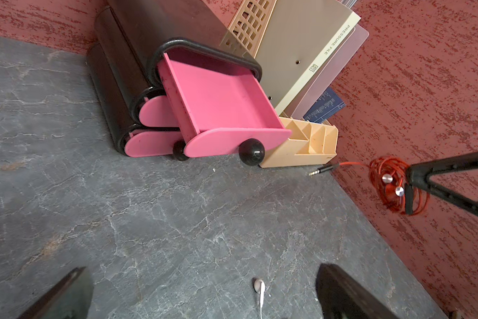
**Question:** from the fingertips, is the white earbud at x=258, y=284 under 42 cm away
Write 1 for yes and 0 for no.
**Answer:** 1

